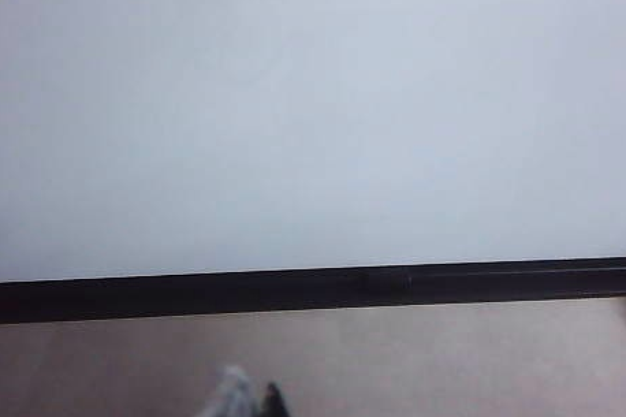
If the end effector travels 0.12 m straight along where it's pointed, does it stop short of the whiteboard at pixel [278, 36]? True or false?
true
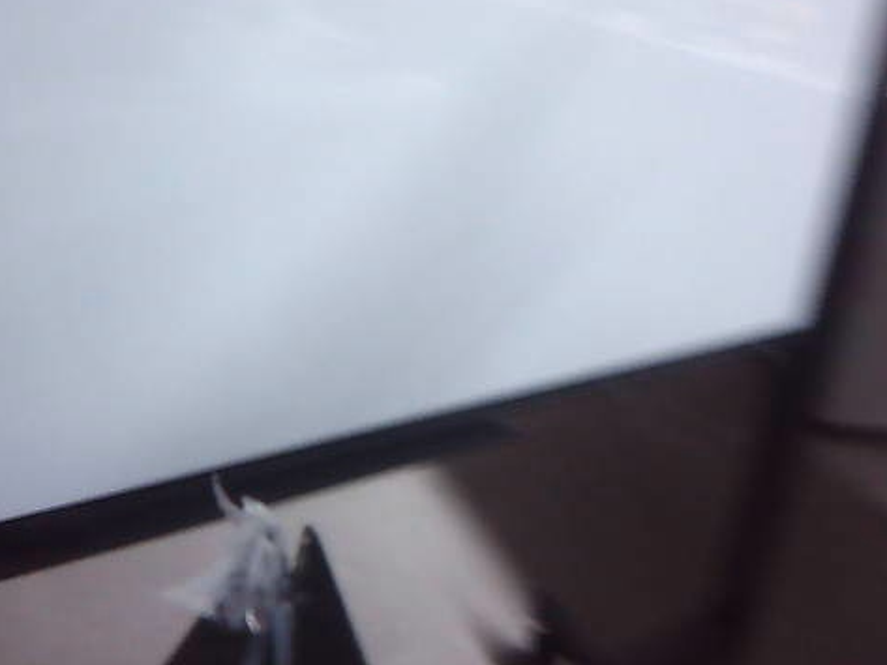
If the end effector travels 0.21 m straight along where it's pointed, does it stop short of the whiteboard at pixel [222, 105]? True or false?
true
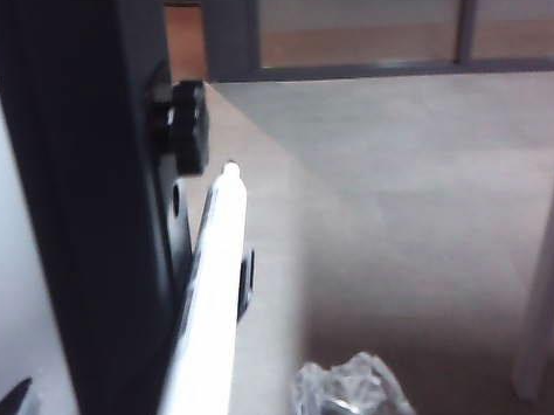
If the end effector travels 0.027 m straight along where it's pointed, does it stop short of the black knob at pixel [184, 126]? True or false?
true
